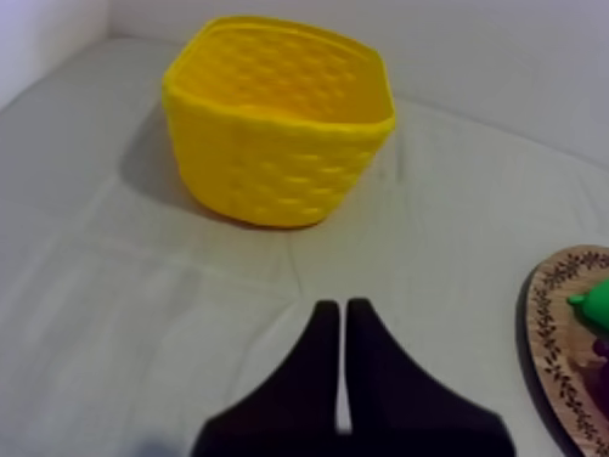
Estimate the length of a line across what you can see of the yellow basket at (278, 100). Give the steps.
Actual size ≈ 17.5 cm
Edges: (163, 93), (377, 150)
Size in the image = √((377 - 163)² + (150 - 93)²) = 221 px
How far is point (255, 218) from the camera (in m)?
0.400
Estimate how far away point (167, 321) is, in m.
0.322
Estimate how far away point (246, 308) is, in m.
0.350
